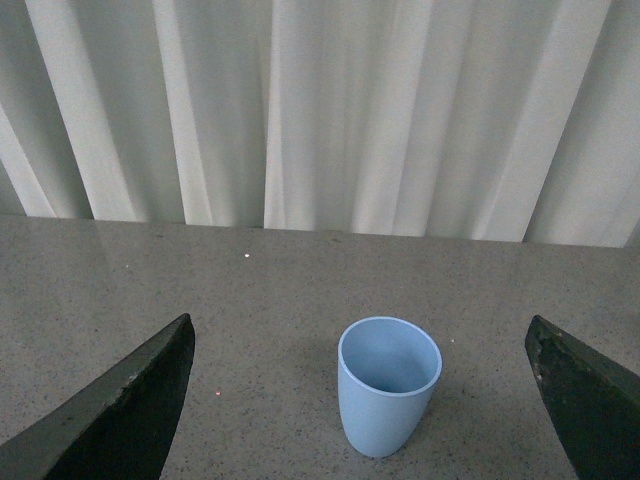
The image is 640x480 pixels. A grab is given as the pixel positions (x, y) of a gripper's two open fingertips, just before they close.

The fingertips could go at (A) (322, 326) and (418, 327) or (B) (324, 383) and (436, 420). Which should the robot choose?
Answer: B

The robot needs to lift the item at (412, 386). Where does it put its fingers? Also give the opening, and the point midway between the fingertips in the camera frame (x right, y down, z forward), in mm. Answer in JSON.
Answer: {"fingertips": [[331, 364], [441, 390]], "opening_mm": 90, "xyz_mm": [53, 107, 325]}

